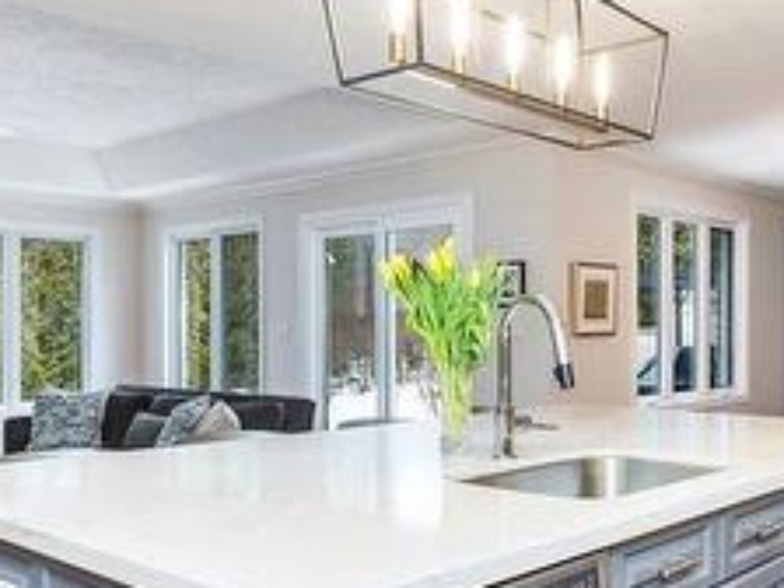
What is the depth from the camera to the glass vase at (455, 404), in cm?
247.7
